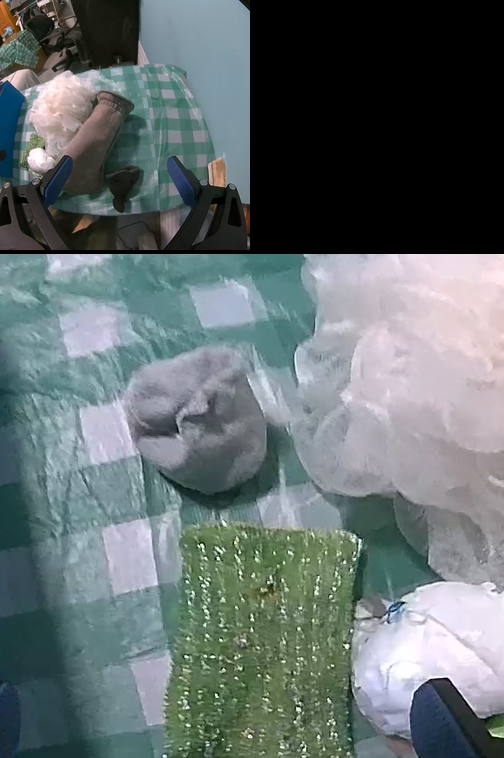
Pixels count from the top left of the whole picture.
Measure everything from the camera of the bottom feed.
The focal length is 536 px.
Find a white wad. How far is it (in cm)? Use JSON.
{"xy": [473, 648], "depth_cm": 15.4}
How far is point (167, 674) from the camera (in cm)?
21.8
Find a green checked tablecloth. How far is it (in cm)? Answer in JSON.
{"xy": [76, 505], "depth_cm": 23.3}
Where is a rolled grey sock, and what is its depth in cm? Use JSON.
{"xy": [204, 431], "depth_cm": 20.1}
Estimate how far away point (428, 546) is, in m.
0.21
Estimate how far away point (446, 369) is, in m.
0.16
